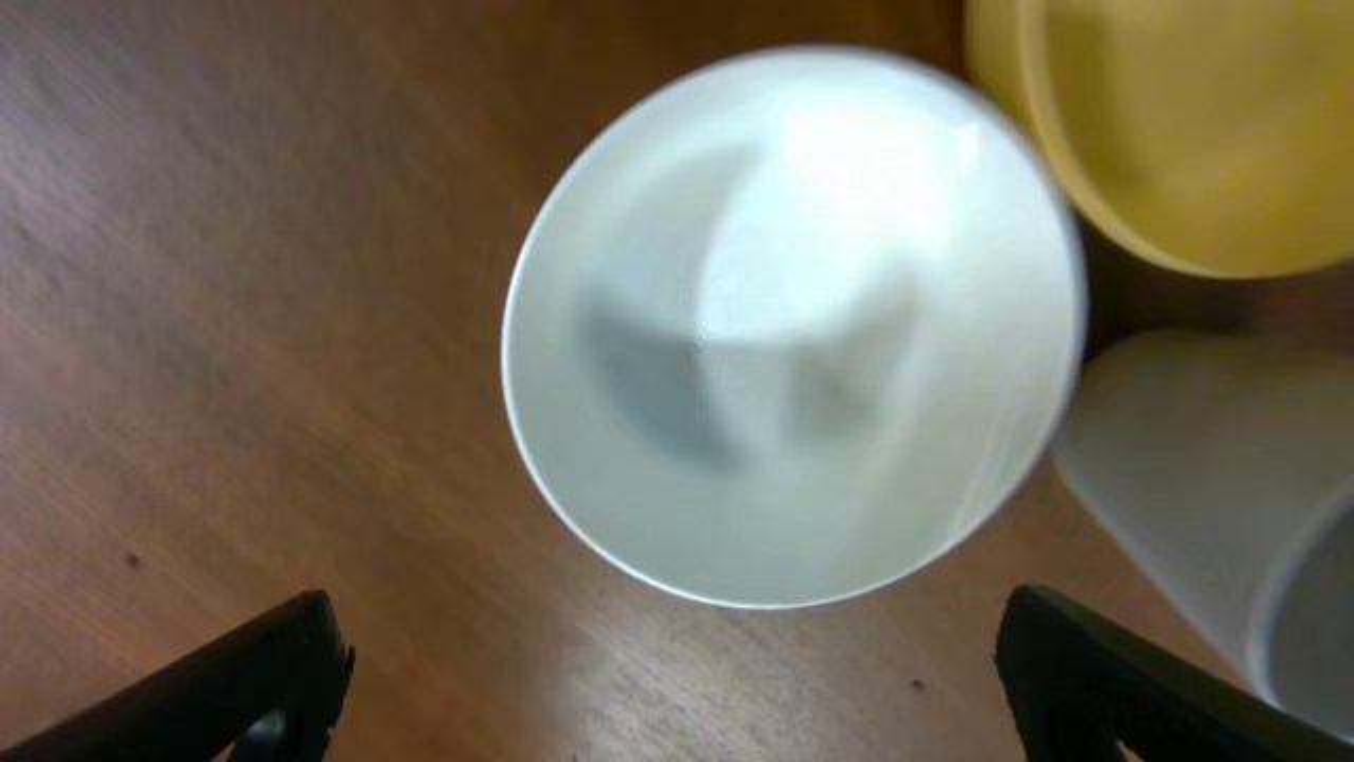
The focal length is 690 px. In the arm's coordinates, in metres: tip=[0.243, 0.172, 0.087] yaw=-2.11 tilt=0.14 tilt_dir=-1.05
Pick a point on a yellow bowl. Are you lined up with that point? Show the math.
Yellow bowl: at (1177, 98)
Spot straight below the gripper: (650, 386)
Offset right in the image ≈ 0.134 m
Offset up in the image ≈ 0.076 m
Image right, in the arm's axes = (cos(yaw), sin(yaw)) = (cos(-2.11), sin(-2.11)) = (-0.513, -0.858)
Image up, in the arm's axes = (-sin(yaw), cos(yaw)) = (0.858, -0.513)
Move = offset right × image right + offset up × image up = 0.134 × (-0.513, -0.858) + 0.076 × (0.858, -0.513) = (-0.004, -0.154) m
New position = tip + move = (0.243, 0.172) + (-0.004, -0.154) = (0.239, 0.018) m
Distance to move = √((-0.004)² + (-0.154)²) = 0.154 m
Lined up (within 0.02 m)? 0.154 ≥ 0.02, so no
